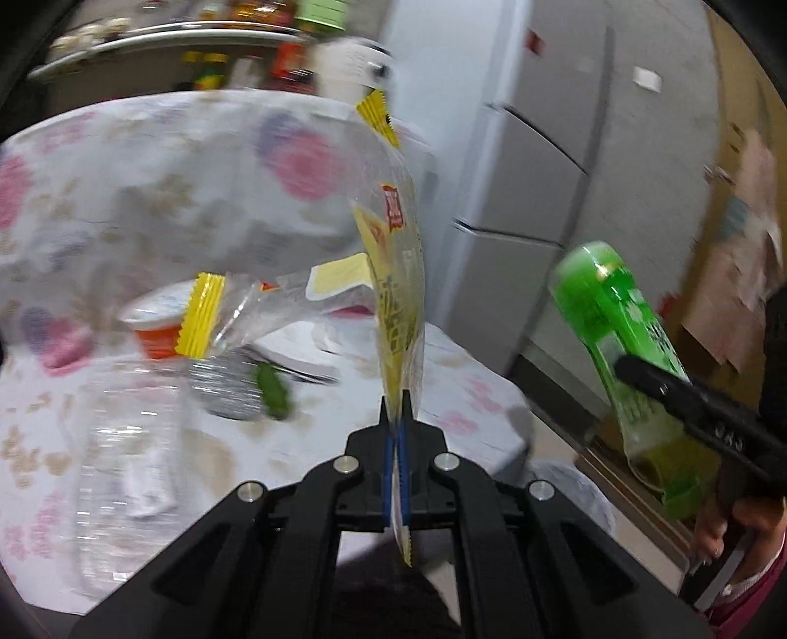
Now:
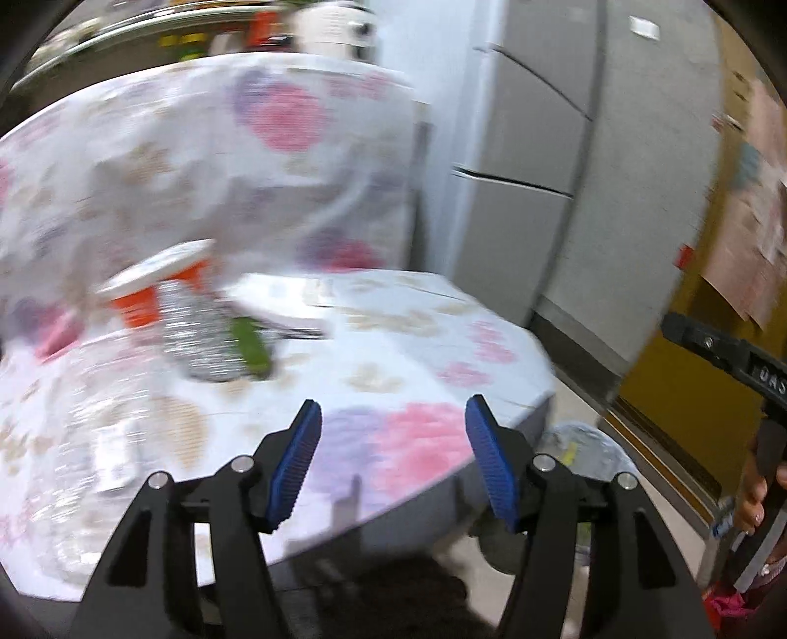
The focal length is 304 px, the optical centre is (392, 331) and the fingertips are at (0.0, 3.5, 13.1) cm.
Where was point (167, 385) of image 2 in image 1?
[192, 420]
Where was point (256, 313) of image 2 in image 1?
[273, 356]
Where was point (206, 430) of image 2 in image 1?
[233, 465]
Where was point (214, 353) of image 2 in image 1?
[236, 392]
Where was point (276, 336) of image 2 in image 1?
[292, 380]
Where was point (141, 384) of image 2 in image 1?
[167, 416]
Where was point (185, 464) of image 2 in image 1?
[217, 495]
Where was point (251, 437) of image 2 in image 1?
[276, 473]
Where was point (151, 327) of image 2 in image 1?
[172, 360]
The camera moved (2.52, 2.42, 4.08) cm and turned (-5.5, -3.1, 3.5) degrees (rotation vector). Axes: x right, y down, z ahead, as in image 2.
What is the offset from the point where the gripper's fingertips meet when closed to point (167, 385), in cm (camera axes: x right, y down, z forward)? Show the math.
In image 1: (192, 420)
Lens distortion: too large to triangulate
Estimated depth ≈ 21.2 cm
Right of the camera ≈ -20.0 cm
Down from the camera ≈ 4.8 cm
From the fingertips = (right, down, depth) - fingertips = (-20.0, 4.8, 21.2) - (0.0, 3.5, 13.1) = (-20.0, 1.3, 8.1) cm
Would closing now pinch that exact spot? no
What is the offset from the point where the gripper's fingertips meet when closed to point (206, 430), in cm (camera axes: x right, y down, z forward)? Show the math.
In image 1: (233, 465)
Lens distortion: too large to triangulate
Estimated depth ≈ 19.0 cm
Right of the camera ≈ -14.1 cm
Down from the camera ≈ 7.5 cm
From the fingertips = (right, down, depth) - fingertips = (-14.1, 7.5, 19.0) - (0.0, 3.5, 13.1) = (-14.1, 4.0, 5.9) cm
Would closing now pinch that exact spot? no
